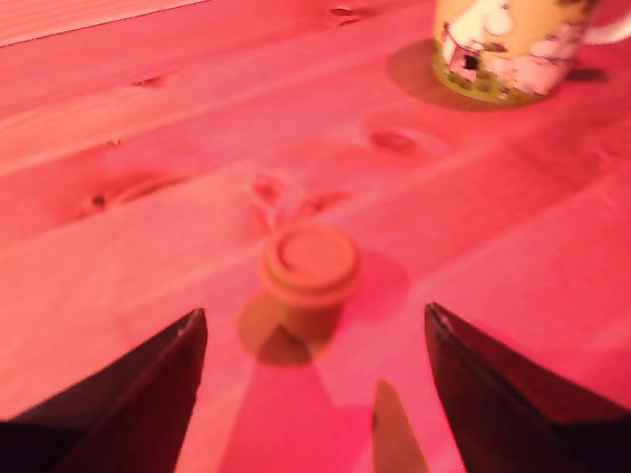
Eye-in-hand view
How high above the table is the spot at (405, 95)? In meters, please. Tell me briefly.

It's 0.000m up.

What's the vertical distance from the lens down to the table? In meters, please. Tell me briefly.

It's 0.142m up.

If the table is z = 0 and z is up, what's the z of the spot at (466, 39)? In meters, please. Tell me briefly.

Its height is 0.031m.

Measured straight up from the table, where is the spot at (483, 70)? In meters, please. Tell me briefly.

Its height is 0.018m.

